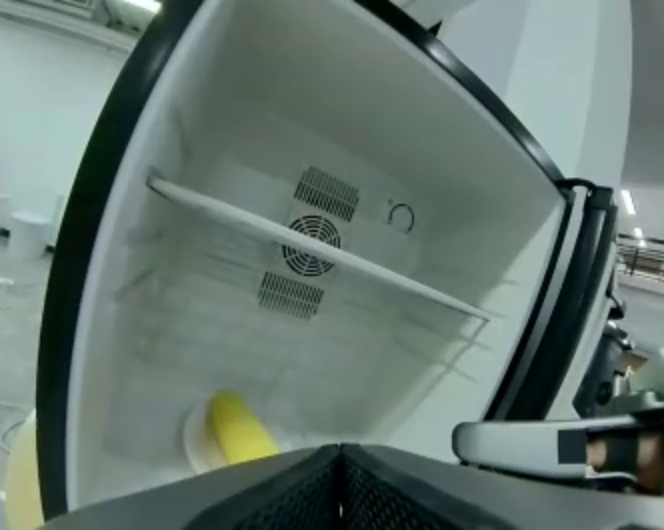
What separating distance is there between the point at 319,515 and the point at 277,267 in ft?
1.070

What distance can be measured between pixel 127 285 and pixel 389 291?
0.359 m

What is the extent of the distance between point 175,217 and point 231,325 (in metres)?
0.153

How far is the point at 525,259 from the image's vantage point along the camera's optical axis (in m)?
0.315

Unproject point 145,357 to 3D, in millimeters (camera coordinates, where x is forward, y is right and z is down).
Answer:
(337, -239, 113)

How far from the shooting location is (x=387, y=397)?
424 millimetres

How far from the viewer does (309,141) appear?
38.6 centimetres

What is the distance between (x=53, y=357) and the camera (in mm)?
131

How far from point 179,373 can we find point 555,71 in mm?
890

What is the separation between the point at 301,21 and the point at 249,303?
312 mm

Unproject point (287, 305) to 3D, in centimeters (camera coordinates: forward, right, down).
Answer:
(40.8, -6.2, 5.4)

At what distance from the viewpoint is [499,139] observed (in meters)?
0.247

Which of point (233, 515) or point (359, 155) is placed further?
point (359, 155)

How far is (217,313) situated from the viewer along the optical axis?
0.370 meters

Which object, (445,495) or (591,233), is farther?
(591,233)

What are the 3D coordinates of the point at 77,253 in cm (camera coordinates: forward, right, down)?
(13.3, -13.4, -1.0)

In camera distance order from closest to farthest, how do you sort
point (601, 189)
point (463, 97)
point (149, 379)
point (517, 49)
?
point (463, 97) → point (601, 189) → point (149, 379) → point (517, 49)

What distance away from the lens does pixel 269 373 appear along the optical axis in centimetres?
40.8

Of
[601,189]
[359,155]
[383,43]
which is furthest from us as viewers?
[359,155]

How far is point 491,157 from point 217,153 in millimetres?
300

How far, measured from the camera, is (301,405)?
42.9 cm

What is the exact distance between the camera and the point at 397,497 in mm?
68

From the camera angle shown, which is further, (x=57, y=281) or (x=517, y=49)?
(x=517, y=49)
